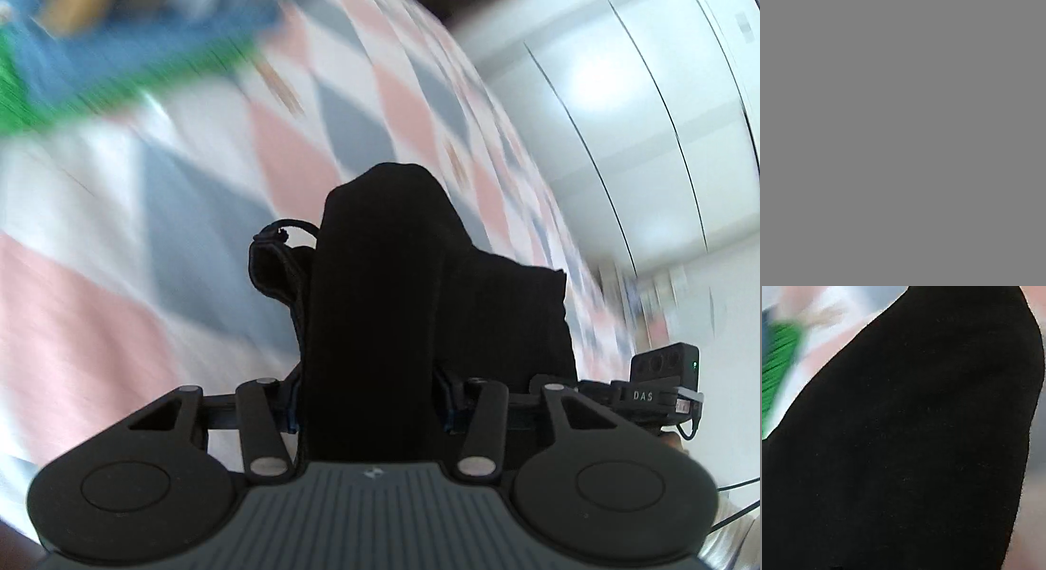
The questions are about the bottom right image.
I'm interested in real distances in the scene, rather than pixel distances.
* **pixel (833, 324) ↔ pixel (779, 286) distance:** 283 mm
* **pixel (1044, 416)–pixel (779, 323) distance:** 425 mm
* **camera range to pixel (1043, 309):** 286 mm
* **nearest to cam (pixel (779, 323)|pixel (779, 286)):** Pixel (779, 323)
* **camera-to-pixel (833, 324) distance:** 500 mm
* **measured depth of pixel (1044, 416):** 257 mm
